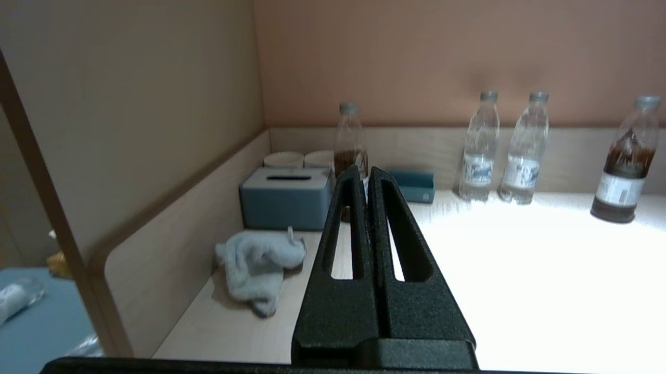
<question>camera to the surface at (503, 270) distance pls
(in inches) Reply in plain English.</question>
<answer>20.4 in, roughly.</answer>
<question>How far back is the surface at (637, 103) relative to the surface at (93, 159), as seen by the camera (inches)? Reply in plain English.</question>
<answer>I'd say 10.1 in.</answer>
<question>How far is the surface at (636, 272) from me, looking through this camera (inches)? Reply in plain English.</question>
<answer>Roughly 20.0 in.</answer>
<question>In this picture, how far from the camera is the surface at (613, 341) (inches)? Reply in plain English.</question>
<answer>About 15.7 in.</answer>
<question>Between the surface at (66, 163) and the surface at (587, 184), what's closest to the camera? Reply in plain English.</question>
<answer>Should be the surface at (66, 163).</answer>
